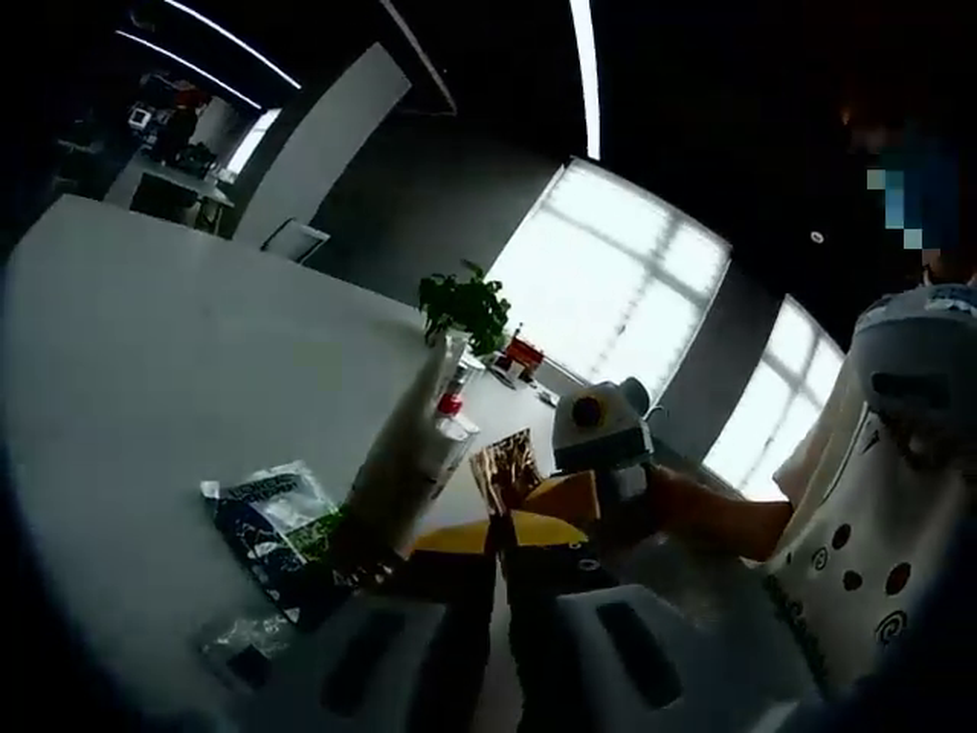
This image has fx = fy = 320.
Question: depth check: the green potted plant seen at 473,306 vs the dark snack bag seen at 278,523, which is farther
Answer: The green potted plant

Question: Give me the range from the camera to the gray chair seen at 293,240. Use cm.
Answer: 104.4 centimeters

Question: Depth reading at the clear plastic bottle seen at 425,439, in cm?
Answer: 22.9 centimeters

